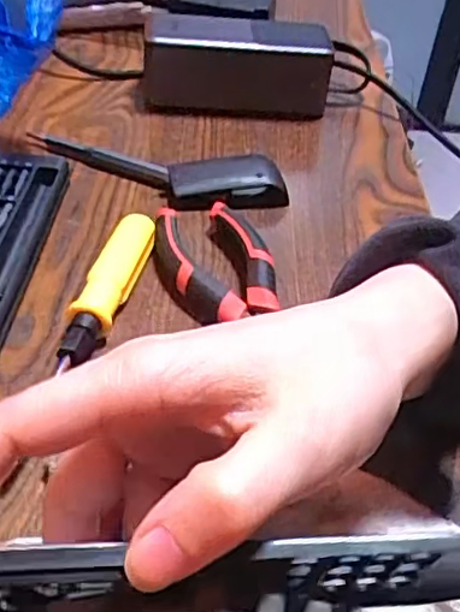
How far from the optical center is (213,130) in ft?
1.56

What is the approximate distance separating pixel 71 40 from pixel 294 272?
0.30 meters

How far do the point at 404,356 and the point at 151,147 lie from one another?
0.966ft

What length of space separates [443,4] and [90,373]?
5.430ft

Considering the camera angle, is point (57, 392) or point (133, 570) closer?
point (133, 570)

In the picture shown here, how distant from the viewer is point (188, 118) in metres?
0.49

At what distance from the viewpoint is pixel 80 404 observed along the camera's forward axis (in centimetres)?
17.7

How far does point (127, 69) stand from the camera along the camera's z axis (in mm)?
529

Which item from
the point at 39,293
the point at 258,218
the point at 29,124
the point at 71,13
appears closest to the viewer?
the point at 39,293

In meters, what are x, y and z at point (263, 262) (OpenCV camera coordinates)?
(0.016, -0.021, 0.351)

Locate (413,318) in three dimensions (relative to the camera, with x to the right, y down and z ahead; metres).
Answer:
(0.057, 0.004, 0.222)

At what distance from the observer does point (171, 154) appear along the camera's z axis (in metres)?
0.46

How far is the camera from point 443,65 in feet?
5.79

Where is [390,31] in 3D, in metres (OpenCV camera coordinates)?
(0.324, -0.553, 1.432)

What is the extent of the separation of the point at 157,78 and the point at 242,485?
0.38 m

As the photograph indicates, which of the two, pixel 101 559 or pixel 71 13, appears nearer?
pixel 101 559

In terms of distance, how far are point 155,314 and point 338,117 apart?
25.2 centimetres

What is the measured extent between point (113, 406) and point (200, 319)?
0.16 meters

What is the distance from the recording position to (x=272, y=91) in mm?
502

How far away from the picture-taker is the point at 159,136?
0.47 metres

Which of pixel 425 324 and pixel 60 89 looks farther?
pixel 60 89

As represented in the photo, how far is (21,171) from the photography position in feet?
1.30

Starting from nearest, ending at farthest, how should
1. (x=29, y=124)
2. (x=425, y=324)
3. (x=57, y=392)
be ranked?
1. (x=57, y=392)
2. (x=425, y=324)
3. (x=29, y=124)
